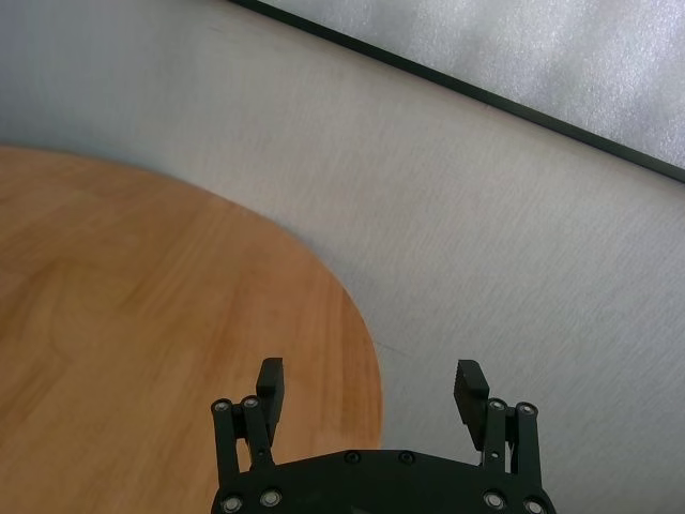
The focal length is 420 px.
pixel [149, 369] compared to pixel [365, 289], nearer ... Pixel [149, 369].
depth of pixel [62, 50] ... 57.2 cm.
pixel [193, 436] distance to camera ... 27.4 cm.
